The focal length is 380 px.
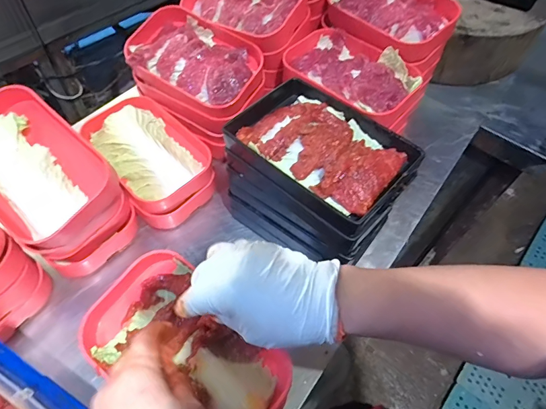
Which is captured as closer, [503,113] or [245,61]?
[245,61]

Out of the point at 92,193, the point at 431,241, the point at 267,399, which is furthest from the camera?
the point at 431,241

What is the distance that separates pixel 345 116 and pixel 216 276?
26.5cm

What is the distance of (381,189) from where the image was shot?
0.394 m

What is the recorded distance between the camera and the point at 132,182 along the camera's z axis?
0.528m

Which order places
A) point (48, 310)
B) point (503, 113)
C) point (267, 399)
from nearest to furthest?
point (267, 399)
point (48, 310)
point (503, 113)

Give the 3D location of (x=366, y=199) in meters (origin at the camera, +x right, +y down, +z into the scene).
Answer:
(0.094, -0.005, 0.386)

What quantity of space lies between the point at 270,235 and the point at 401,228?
0.624ft

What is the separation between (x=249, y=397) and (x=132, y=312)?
14.3 centimetres

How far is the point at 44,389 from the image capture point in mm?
341

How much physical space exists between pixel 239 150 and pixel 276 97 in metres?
0.107

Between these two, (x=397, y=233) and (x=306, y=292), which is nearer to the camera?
(x=306, y=292)

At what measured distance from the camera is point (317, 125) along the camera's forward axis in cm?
43.4

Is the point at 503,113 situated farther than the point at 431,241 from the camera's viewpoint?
No

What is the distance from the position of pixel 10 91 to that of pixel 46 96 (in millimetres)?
866

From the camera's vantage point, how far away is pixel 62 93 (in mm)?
1200

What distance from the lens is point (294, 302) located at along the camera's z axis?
0.890 ft

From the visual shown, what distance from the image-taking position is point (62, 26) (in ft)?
3.656

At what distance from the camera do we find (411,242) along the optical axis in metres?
1.015

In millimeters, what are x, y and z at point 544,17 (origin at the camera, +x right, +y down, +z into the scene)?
(490, -337, 694)

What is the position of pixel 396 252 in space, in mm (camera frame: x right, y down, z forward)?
(173, 67, 537)

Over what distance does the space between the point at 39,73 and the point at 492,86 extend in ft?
3.911

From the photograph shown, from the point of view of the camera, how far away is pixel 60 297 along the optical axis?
48.8 cm
